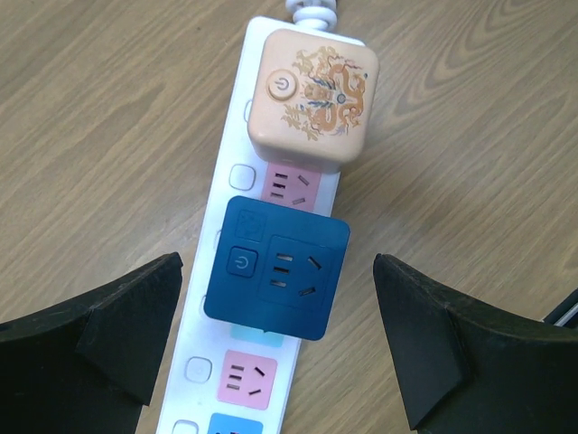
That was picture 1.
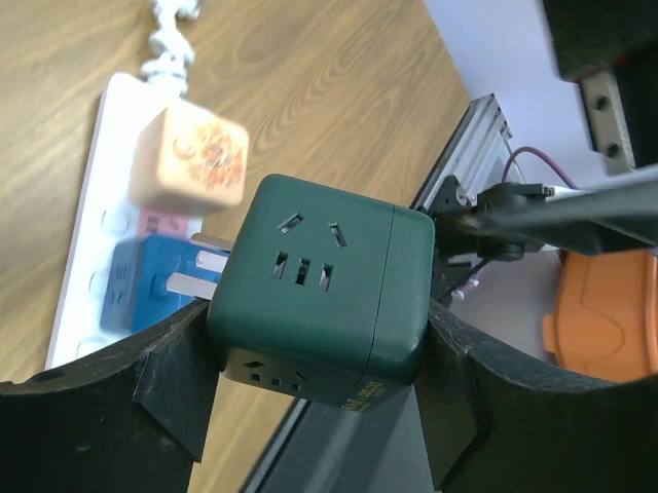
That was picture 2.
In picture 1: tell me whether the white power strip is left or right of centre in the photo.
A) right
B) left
B
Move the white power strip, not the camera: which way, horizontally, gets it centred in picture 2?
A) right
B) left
A
